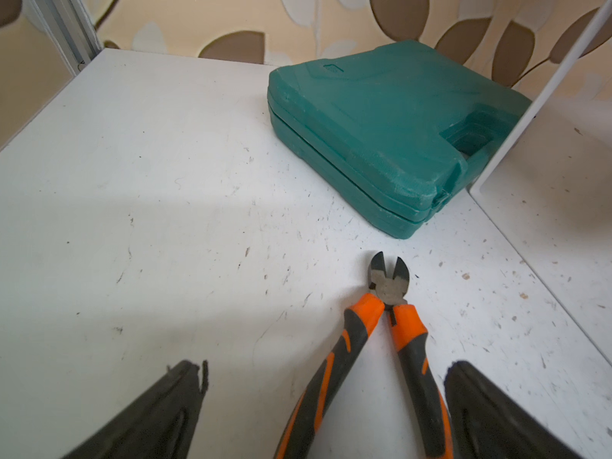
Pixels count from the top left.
is there a green case here
(yes/no)
=> yes
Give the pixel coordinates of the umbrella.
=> I'd need a view that shows the umbrella, and this one doesn't.
Looking at this photo, is the spot at pixel x=30, y=92 farther from the camera than the spot at pixel x=397, y=124? (yes/no)
=> yes
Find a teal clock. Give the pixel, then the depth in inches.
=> I can't find the teal clock in this picture.
What's the depth of the spot at pixel x=463, y=244 in this frame in inches? Reply in plain English.
=> Approximately 8.3 in.
